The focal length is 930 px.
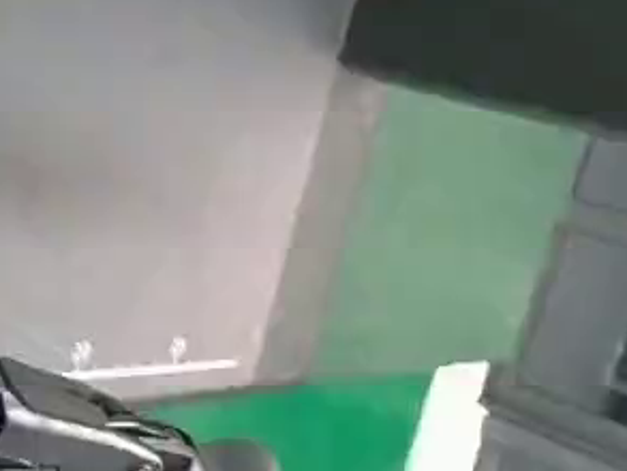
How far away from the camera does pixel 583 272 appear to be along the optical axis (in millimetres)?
2858

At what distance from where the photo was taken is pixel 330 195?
1.456 ft

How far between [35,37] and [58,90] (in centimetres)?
1.8

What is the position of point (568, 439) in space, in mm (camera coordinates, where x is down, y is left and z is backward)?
(617, -770, -2702)

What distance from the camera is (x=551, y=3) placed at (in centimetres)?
36.1

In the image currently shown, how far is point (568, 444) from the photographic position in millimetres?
2695

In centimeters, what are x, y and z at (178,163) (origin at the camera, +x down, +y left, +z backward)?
(-2.6, 4.9, -34.7)

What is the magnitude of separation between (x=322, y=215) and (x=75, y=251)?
0.491ft

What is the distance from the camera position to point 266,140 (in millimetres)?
388

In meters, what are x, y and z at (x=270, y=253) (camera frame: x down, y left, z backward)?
(0.009, 0.018, -0.415)

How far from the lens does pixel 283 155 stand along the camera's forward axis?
0.401 m

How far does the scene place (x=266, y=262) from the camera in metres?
0.414

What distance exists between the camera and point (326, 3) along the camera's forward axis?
1.296 ft

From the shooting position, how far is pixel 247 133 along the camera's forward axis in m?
0.376
